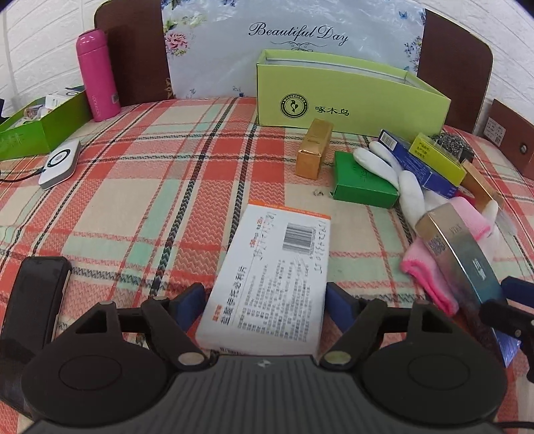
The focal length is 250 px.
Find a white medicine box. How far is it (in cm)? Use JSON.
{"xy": [277, 277], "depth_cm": 14.0}
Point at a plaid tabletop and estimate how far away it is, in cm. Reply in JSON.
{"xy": [133, 200], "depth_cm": 22.0}
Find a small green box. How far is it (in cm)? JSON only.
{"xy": [362, 184], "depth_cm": 21.4}
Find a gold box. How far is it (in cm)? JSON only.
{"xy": [313, 154], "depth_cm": 22.6}
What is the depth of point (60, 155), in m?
0.258
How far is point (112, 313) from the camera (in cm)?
7.9
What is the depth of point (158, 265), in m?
0.173
